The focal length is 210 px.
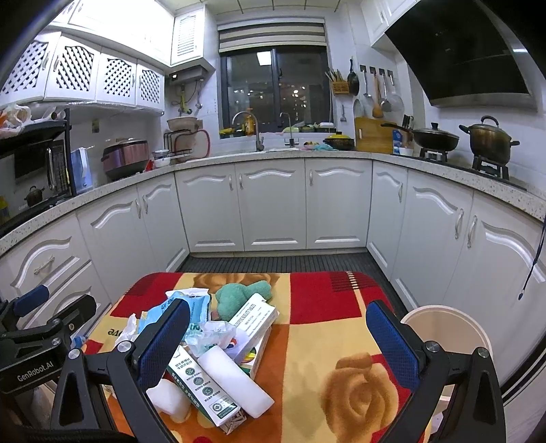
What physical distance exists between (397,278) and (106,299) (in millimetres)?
1451

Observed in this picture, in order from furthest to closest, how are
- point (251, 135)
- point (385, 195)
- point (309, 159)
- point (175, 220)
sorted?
point (251, 135) → point (175, 220) → point (309, 159) → point (385, 195)

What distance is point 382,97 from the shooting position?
1.24 m

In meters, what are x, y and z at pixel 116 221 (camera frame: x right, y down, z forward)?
(-0.738, -0.098, 0.778)

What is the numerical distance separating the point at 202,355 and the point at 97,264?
0.81 m

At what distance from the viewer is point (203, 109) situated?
1.60 m

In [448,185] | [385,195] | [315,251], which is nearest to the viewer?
[448,185]

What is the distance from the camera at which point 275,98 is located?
166.5 centimetres

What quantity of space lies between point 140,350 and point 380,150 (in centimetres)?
174.3

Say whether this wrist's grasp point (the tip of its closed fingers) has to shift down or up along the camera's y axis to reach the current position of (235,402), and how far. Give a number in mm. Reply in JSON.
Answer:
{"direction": "down", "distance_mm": 127}

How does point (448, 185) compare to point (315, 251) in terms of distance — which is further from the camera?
point (315, 251)

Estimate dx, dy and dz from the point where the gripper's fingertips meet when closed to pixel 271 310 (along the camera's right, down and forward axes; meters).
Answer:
(-0.005, 0.065, 0.173)

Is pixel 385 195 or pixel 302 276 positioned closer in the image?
pixel 302 276

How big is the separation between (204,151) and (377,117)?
1545 millimetres

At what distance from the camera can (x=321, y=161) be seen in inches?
49.98

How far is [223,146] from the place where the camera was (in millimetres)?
1750

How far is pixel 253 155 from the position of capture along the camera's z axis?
4.120 feet

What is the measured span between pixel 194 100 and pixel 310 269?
1817 mm

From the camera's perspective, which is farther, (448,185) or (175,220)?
(175,220)

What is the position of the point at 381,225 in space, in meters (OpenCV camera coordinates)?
(0.673, -0.109, 1.214)

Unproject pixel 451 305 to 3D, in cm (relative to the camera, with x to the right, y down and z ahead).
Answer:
(64.2, 22.9, 54.0)

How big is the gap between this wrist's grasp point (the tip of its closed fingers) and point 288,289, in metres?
0.29

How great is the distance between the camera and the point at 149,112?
3.868 feet

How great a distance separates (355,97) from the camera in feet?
4.61

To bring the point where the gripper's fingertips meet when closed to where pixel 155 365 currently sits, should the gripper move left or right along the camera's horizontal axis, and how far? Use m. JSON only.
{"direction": "left", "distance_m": 0.050}

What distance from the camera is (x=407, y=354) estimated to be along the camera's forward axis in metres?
0.06

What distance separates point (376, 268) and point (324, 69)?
189.4 centimetres
